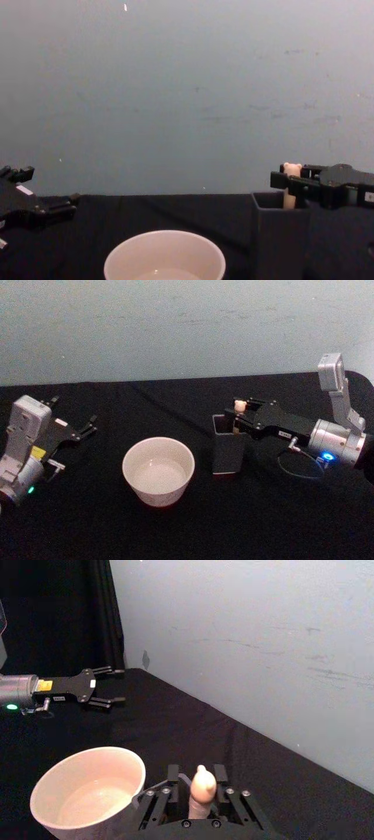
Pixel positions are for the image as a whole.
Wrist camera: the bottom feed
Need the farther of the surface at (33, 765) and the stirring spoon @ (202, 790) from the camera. surface at (33, 765)
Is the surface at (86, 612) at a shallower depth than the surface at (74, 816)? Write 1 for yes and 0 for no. 0
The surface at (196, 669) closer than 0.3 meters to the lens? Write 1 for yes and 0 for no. 0
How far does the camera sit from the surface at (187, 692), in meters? 0.703
